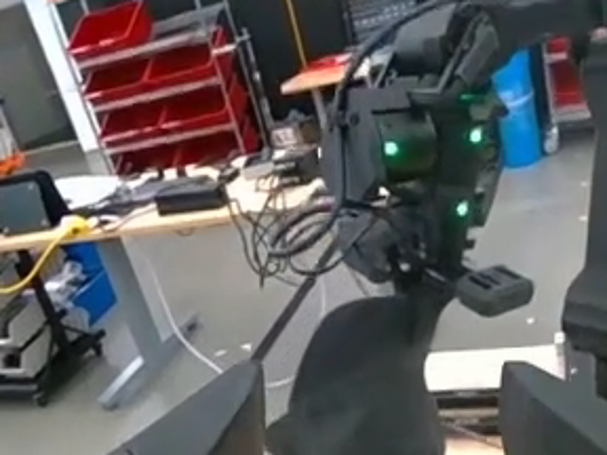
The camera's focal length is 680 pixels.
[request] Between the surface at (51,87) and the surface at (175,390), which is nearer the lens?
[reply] The surface at (175,390) is closer.
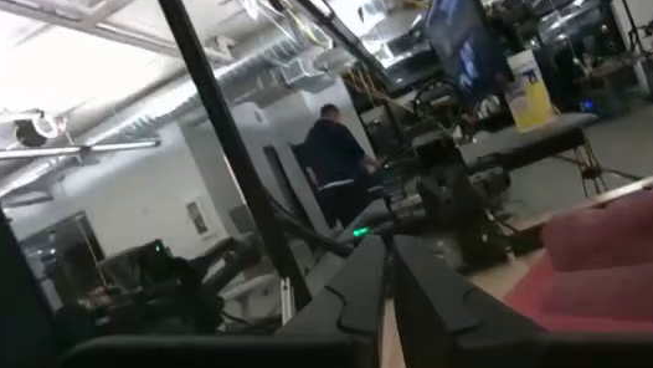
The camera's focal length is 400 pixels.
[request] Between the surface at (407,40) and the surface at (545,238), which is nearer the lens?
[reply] The surface at (545,238) is closer.
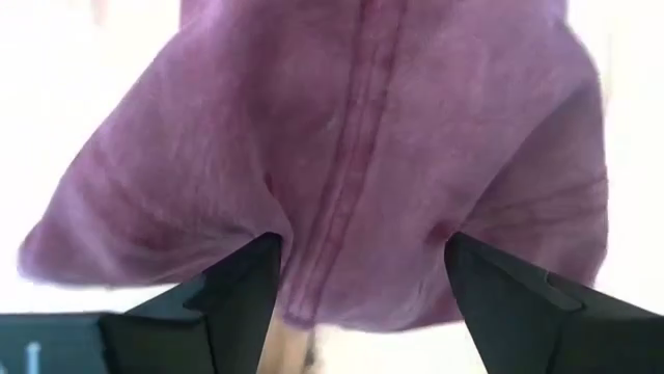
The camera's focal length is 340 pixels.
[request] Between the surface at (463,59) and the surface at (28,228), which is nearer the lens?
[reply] The surface at (463,59) is closer.
